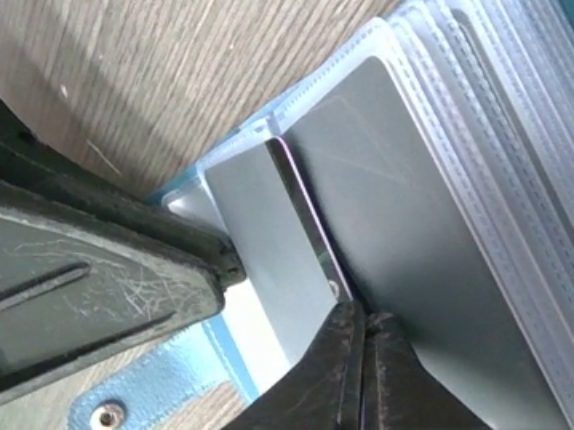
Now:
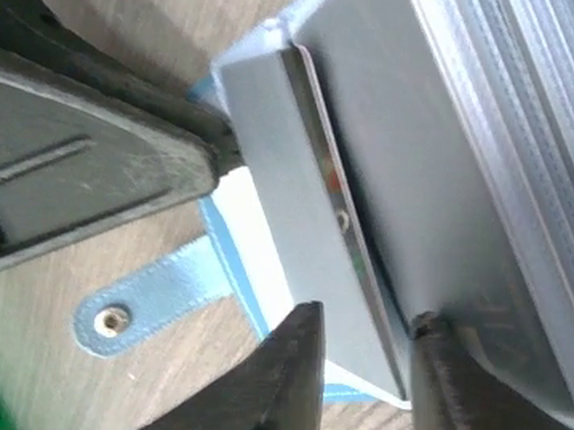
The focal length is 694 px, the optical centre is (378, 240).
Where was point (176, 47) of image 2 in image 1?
[147, 137]
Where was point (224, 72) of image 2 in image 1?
[210, 174]
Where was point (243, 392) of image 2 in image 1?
on the gripper
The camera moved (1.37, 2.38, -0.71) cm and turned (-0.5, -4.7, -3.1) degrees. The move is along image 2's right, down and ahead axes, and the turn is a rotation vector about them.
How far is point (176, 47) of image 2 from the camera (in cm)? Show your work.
Match in image 1: (147, 137)
Lens distortion: small
Without the rotation = (147, 137) rotated by (0.5, 4.7, 3.1) degrees = (214, 123)
Parallax in y = 123 - 47 = 76 px
Pixels from centre = 123 - 240 = -117 px
Depth = (focal length * move down - pixels from centre * move ahead) / parallax = (694 * 2.38 - (-117) * (-0.71)) / 76 = (1651.72 - 83.07) / 76 = 1568.65 / 76 = 20.6 cm
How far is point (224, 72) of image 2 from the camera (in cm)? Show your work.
Match in image 1: (210, 174)
Lens distortion: small
Without the rotation = (210, 174) rotated by (0.5, 4.7, 3.1) degrees = (273, 162)
Parallax in y = 162 - 72 = 90 px
Pixels from centre = 162 - 240 = -78 px
Depth = (focal length * move down - pixels from centre * move ahead) / parallax = (694 * 2.38 - (-78) * (-0.71)) / 90 = (1651.72 - 55.38) / 90 = 1596.34 / 90 = 17.7 cm
